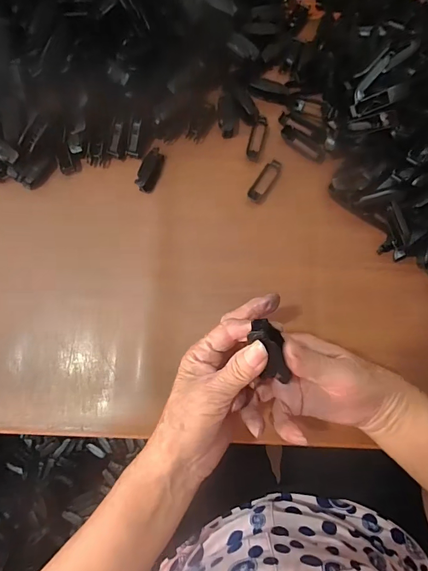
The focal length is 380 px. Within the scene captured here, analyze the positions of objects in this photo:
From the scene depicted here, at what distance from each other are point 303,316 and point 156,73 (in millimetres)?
312

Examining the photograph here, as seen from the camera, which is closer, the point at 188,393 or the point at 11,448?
the point at 188,393

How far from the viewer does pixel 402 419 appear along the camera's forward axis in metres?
0.309

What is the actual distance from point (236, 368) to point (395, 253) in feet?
0.801

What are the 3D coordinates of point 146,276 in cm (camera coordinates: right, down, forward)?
(-7.3, -1.0, 40.7)

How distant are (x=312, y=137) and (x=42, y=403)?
41.2 cm

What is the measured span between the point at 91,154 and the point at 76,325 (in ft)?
0.629

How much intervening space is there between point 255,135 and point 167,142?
103mm

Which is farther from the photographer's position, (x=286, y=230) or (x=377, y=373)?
(x=286, y=230)

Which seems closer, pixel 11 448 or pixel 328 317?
pixel 328 317

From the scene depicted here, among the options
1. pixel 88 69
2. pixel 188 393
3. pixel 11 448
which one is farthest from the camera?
pixel 11 448

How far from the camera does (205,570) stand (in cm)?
35.8

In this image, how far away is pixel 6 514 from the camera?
35.00 inches

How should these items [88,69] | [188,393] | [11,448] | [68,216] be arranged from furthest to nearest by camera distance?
[11,448] > [68,216] > [88,69] > [188,393]

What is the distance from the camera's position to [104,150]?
1.396 feet

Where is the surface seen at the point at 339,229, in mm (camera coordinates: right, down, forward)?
(140, -63, 422)

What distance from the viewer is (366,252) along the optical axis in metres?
0.415

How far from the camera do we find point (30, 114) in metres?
0.397

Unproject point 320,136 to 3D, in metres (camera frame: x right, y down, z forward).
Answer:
(0.124, -0.173, 0.439)

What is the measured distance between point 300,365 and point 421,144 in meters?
0.286

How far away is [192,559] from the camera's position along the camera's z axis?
0.411 meters

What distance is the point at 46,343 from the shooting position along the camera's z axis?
39.6 centimetres

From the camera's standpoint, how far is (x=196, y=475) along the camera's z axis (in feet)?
0.941
